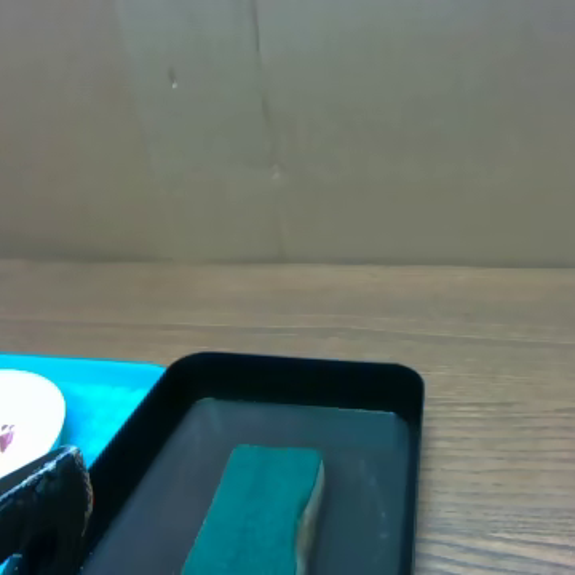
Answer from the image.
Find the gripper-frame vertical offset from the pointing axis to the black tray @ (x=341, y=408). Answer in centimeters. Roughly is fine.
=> down 17 centimeters
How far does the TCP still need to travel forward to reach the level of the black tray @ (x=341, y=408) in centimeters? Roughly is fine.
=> 24 centimeters
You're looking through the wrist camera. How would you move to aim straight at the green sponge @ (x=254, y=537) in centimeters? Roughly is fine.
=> left 4 centimeters and down 15 centimeters
